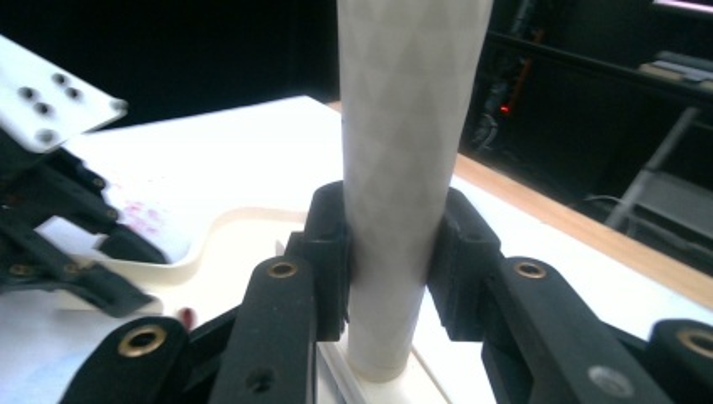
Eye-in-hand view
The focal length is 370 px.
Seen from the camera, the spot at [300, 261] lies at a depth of 7cm.
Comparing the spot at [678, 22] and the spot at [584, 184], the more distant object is the spot at [584, 184].
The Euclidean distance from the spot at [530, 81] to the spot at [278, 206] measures 177cm.
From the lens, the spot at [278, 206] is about 32cm away.
